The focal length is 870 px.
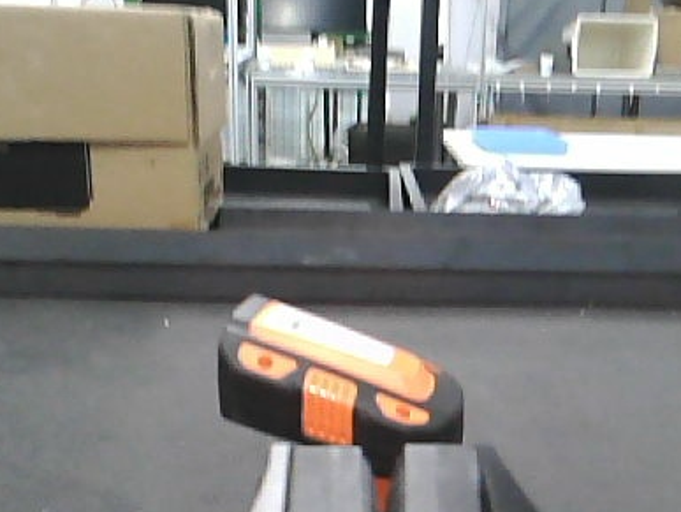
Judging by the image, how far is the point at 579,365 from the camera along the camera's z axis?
0.777 metres

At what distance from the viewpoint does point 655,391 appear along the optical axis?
726mm

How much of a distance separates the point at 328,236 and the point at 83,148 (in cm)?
27.2

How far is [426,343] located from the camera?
2.694ft

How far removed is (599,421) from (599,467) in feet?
0.242

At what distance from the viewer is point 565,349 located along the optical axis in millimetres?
813

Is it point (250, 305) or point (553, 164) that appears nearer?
point (250, 305)

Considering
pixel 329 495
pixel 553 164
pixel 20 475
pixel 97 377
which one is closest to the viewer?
pixel 329 495

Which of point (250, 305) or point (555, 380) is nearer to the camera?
point (250, 305)

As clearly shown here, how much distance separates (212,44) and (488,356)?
465 mm

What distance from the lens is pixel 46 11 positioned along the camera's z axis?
2.920 ft

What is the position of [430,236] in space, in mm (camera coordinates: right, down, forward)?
(96, -20, 922)

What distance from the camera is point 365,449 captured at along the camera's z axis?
33.0cm

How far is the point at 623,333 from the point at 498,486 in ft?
2.601

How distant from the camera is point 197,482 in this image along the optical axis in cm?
58.2

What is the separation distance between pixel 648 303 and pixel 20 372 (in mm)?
635

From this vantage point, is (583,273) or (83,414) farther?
(583,273)

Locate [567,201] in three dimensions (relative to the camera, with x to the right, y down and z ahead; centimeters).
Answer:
(42.4, -10.2, 161.2)

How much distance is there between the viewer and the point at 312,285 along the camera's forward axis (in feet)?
3.064

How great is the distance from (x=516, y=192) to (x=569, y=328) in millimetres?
844

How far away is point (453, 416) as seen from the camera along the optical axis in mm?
344

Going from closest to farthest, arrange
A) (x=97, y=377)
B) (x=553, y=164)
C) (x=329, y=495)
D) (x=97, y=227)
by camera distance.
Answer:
(x=329, y=495) → (x=97, y=377) → (x=97, y=227) → (x=553, y=164)

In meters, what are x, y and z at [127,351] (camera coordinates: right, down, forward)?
(-0.193, 0.087, 0.801)
